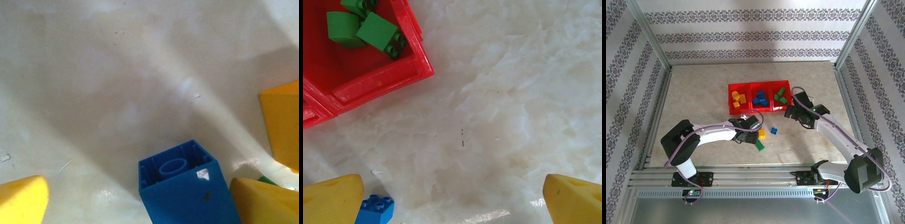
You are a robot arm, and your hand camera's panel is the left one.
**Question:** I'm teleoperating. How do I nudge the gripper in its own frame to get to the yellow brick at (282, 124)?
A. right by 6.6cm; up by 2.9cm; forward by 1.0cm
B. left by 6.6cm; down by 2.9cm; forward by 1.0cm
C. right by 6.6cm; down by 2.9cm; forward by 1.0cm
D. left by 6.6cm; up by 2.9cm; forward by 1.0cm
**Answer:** A

